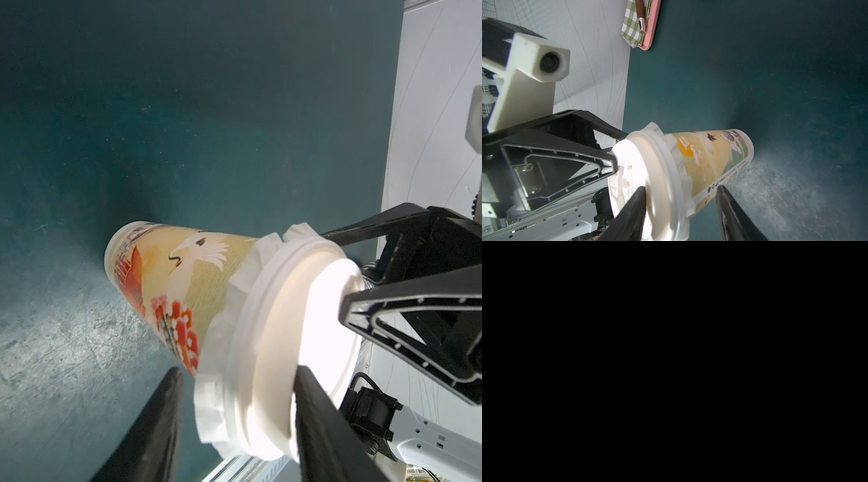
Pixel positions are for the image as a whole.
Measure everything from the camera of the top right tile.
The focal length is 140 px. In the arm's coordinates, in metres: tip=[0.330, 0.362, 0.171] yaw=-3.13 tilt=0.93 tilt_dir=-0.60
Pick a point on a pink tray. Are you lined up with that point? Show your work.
Pink tray: pixel (652, 31)
Spot straight below the gripper: (677, 195)
Error right in the picture ≈ -0.265 m
Error up in the picture ≈ 0.290 m
Picture right, in the arm's axes = (cos(yaw), sin(yaw)) = (cos(-3.13), sin(-3.13)) = (-1.000, -0.012)
Picture up, in the arm's axes = (-sin(yaw), cos(yaw)) = (0.012, -1.000)
Move = error right × picture right + error up × picture up = -0.265 × (-1.000, -0.012) + 0.290 × (0.012, -1.000) = (0.268, -0.287) m
Goal = tip + move = (0.330, 0.362) + (0.268, -0.287) = (0.598, 0.075) m
Length of the move = √(0.268² + (-0.287)²) = 0.393 m
Lined up (within 0.02 m)? 0.393 ≥ 0.02, so no
